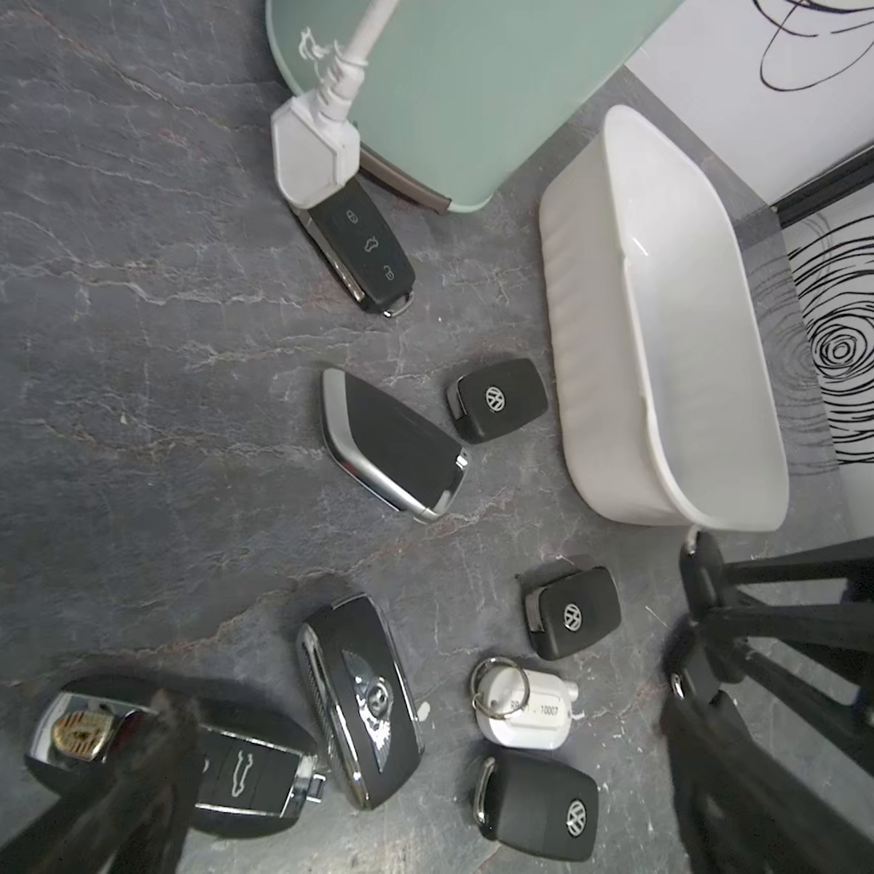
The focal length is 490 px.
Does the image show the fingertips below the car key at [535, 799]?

no

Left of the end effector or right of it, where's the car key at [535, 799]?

right

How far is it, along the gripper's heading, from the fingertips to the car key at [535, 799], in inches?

2 inches

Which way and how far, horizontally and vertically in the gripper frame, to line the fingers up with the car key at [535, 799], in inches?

2 inches to the right / 5 inches down

